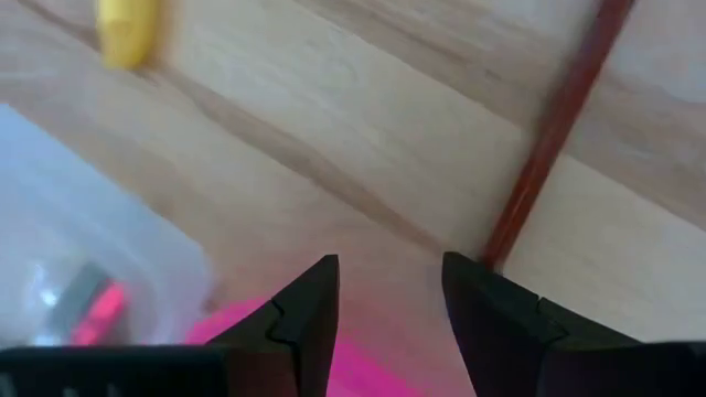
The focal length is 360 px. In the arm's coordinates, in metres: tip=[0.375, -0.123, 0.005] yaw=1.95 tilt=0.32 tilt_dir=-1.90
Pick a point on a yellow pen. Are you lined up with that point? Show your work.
Yellow pen: pixel (130, 40)
Where the gripper would land: (390, 262)
Gap right in the picture ≈ -0.082 m
Gap up in the picture ≈ 0.070 m
Picture right, in the arm's axes = (cos(yaw), sin(yaw)) = (cos(1.95), sin(1.95)) = (-0.370, 0.929)
Picture up, in the arm's axes = (-sin(yaw), cos(yaw)) = (-0.929, -0.370)
Move = gap right × picture right + gap up × picture up = -0.082 × (-0.370, 0.929) + 0.070 × (-0.929, -0.370) = (-0.035, -0.102) m
Target = tip + move = (0.375, -0.123) + (-0.035, -0.102) = (0.340, -0.225) m
Length of the move = √((-0.035)² + (-0.102)²) = 0.108 m
Lined up (within 0.02 m)? 0.108 ≥ 0.02, so no
